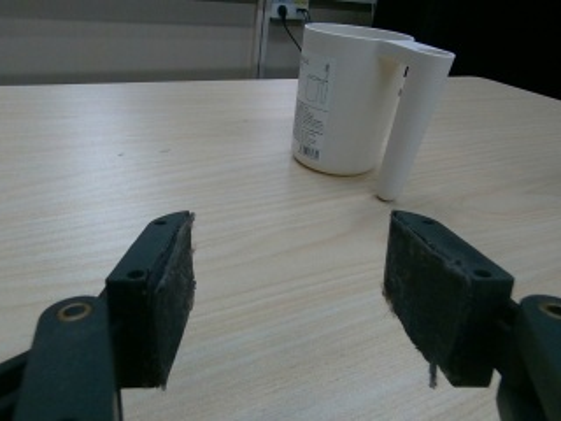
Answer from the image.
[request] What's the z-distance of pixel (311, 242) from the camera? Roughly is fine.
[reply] Estimated at 208 mm.
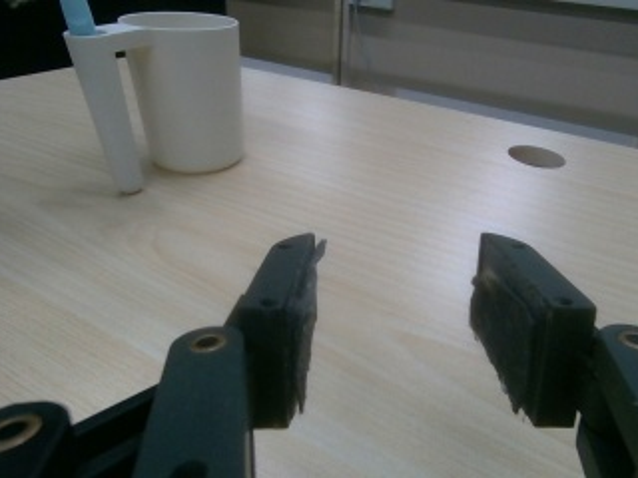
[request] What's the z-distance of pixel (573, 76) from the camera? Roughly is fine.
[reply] Estimated at 1226 mm.
